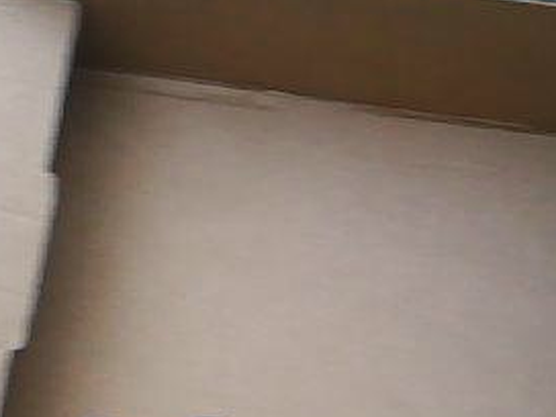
Input: What's the depth of point 317,238 in this frame? Use millimetres.
Output: 368
Input: If I'm looking through this camera, how far away is point 297,330? Use millimetres.
Output: 363
Input: I want to know how far point 90,393 is from the camera. Use millimetres.
Output: 363
Input: What's the depth to point 129,407? Use millimetres.
Output: 366
Input: How far away does point 350,315 sit from the point where this was shot? Use millimetres.
Output: 359
Input: How far is point 127,217 from me, looking through this camera? Use millimetres.
Output: 376
Input: What distance is point 395,142 from the camera at? Use millimetres.
Output: 373
